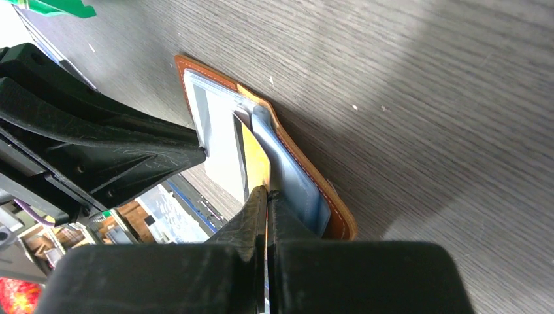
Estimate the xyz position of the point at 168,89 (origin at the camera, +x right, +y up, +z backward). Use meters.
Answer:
(-0.085, 0.058, -0.230)

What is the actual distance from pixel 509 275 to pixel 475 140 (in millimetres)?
55

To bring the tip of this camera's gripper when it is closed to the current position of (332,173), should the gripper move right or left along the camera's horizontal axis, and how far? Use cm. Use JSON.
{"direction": "right", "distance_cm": 3.2}

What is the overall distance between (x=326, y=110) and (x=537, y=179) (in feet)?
0.23

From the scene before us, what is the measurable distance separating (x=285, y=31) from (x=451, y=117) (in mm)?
67

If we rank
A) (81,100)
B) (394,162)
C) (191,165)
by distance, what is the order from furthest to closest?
(191,165) > (81,100) > (394,162)

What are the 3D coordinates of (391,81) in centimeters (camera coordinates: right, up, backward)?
(3.8, 2.6, -9.2)

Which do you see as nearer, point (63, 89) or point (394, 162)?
point (394, 162)

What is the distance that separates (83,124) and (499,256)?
209 mm

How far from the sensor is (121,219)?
12.780 ft

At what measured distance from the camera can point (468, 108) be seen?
79 mm

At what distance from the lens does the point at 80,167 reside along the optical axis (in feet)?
0.59

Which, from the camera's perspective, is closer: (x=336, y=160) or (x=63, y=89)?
(x=336, y=160)

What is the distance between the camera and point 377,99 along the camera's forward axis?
0.10m

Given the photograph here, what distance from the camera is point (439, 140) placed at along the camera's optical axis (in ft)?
0.30

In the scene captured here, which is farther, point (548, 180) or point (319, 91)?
point (319, 91)

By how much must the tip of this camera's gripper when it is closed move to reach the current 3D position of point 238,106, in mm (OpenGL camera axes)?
(-17, 48, -7)

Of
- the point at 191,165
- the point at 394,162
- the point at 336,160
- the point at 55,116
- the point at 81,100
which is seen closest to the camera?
the point at 394,162

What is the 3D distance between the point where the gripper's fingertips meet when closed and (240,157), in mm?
38

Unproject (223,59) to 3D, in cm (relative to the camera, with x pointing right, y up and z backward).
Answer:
(-2.7, 5.4, -15.2)

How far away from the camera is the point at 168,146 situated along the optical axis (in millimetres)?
192

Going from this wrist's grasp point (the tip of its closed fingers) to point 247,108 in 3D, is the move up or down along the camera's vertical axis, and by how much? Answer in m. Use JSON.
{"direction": "up", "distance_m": 0.046}

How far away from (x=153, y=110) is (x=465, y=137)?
0.28 m

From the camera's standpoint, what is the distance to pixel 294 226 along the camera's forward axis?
0.09 m

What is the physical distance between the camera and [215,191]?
0.950ft

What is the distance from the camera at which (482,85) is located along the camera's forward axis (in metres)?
0.07
